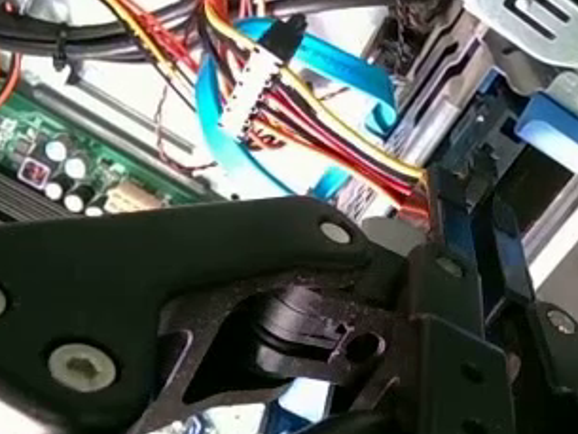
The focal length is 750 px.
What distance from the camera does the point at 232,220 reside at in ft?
0.343

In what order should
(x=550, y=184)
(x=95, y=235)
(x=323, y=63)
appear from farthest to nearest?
(x=323, y=63) → (x=550, y=184) → (x=95, y=235)

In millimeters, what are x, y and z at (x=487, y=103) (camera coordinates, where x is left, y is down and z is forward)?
(-44, -25, 165)

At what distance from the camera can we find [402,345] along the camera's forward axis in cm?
9.8

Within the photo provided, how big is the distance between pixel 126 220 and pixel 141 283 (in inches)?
0.47

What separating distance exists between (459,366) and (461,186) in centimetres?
7.0

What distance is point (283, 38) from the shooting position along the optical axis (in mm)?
162

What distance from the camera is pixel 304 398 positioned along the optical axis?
192mm

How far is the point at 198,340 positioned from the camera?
0.098 m

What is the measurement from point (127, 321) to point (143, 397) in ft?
0.033

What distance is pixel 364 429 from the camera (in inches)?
3.32

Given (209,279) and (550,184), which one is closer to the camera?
(209,279)

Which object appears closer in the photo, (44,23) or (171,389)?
(171,389)

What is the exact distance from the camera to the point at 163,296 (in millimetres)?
86

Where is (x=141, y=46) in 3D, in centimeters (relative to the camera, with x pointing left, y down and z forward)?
(4.9, -5.7, 27.1)

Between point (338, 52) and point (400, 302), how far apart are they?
0.107 m

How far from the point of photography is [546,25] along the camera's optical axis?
137mm

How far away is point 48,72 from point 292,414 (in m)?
0.198

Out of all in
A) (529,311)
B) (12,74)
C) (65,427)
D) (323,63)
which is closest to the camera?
(65,427)

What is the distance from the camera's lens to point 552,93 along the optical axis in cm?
15.2

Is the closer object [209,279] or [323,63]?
[209,279]

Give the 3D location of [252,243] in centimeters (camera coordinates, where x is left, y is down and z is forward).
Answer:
(0.4, 0.4, 10.2)
